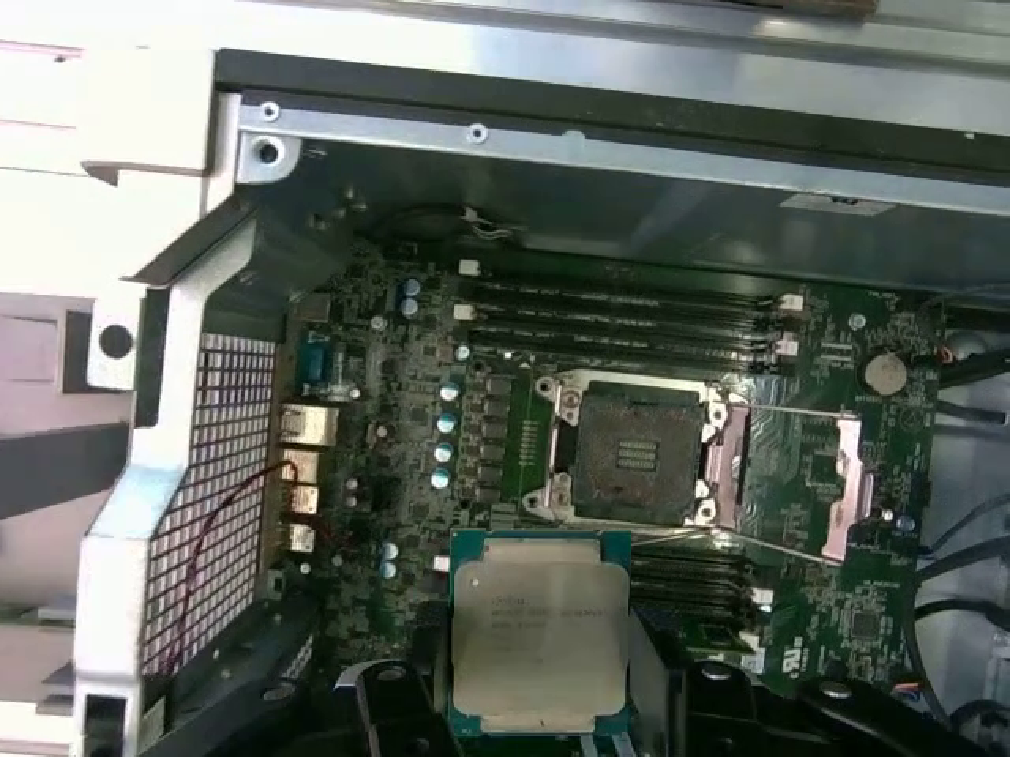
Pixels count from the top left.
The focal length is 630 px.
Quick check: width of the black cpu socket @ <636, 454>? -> My estimate is 2.3 inches.
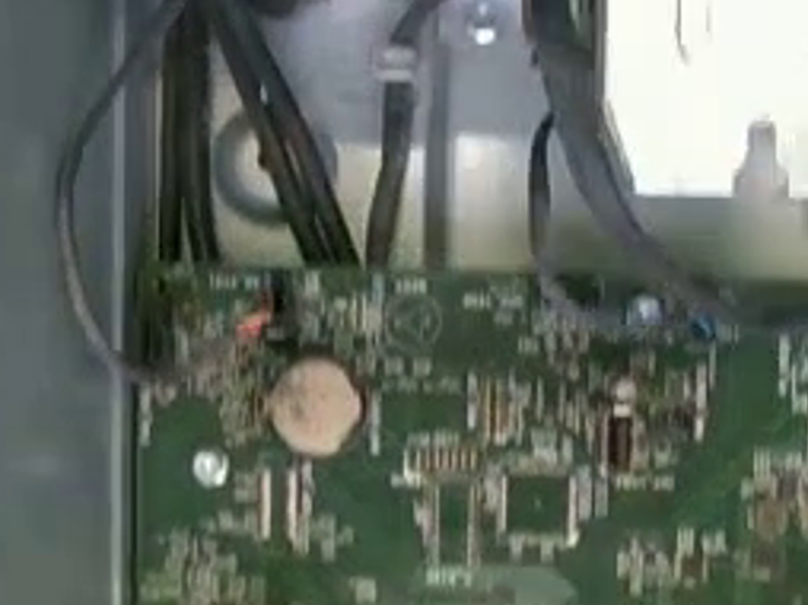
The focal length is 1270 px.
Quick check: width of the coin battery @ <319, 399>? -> My estimate is 0.8 inches.
